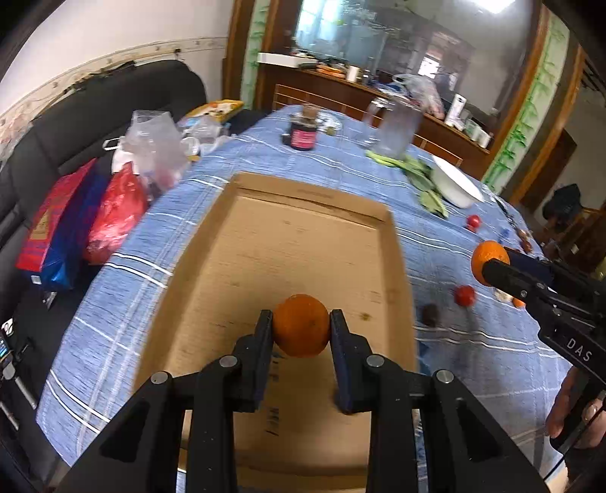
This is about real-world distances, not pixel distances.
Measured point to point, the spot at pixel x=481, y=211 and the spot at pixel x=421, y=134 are 56 centimeters apart.
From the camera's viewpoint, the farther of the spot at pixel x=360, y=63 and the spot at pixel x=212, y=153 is the spot at pixel x=360, y=63.
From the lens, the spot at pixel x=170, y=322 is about 16 centimeters away.
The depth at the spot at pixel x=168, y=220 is 24 centimeters.
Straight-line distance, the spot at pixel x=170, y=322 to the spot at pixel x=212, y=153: 29 centimeters.
